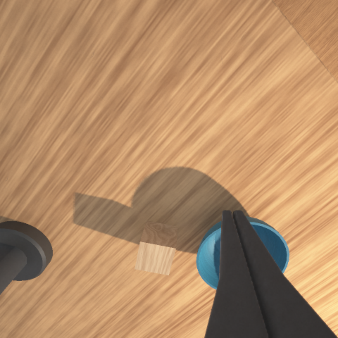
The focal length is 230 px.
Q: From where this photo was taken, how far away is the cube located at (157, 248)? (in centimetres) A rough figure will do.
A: 28
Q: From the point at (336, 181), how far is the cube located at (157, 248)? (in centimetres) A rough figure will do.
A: 24
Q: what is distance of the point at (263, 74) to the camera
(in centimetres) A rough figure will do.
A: 24
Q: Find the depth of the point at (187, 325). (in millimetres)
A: 395
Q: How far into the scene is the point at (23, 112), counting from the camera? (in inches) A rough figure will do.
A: 11
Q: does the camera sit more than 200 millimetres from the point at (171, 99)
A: Yes
